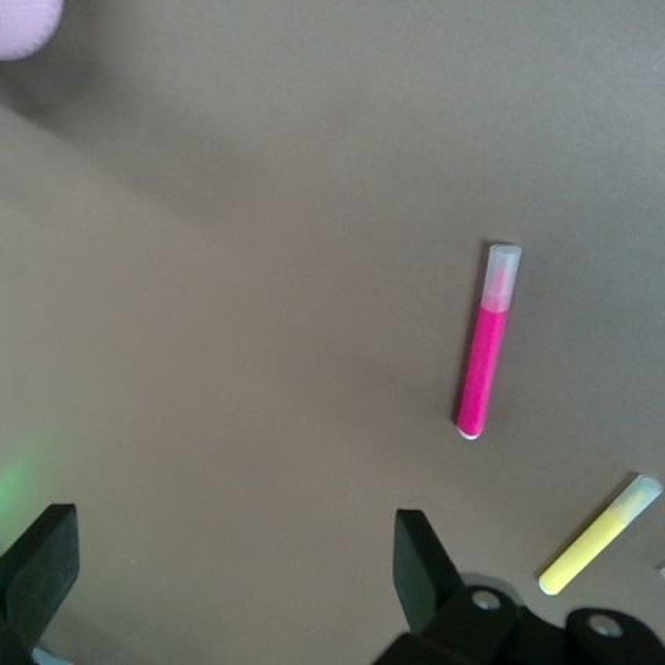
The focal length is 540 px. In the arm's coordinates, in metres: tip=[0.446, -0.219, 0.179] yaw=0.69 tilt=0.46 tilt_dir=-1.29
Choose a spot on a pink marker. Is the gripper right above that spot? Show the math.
Pink marker: pixel (504, 256)
Going straight down, the gripper lands at: (310, 295)
Gap right in the picture ≈ 0.103 m
Gap up in the picture ≈ 0.034 m
Picture right, in the arm's axes = (cos(yaw), sin(yaw)) = (cos(0.69), sin(0.69)) = (0.771, 0.637)
Picture up, in the arm's axes = (-sin(yaw), cos(yaw)) = (-0.637, 0.771)
Move = gap right · picture right + gap up · picture up = 0.103 · (0.771, 0.637) + 0.034 · (-0.637, 0.771) = (0.058, 0.092) m
Goal = tip + move = (0.446, -0.219) + (0.058, 0.092) = (0.504, -0.127) m
Length of the move = √(0.058² + 0.092²) = 0.109 m
Lined up (within 0.02 m)? 0.109 ≥ 0.02, so no
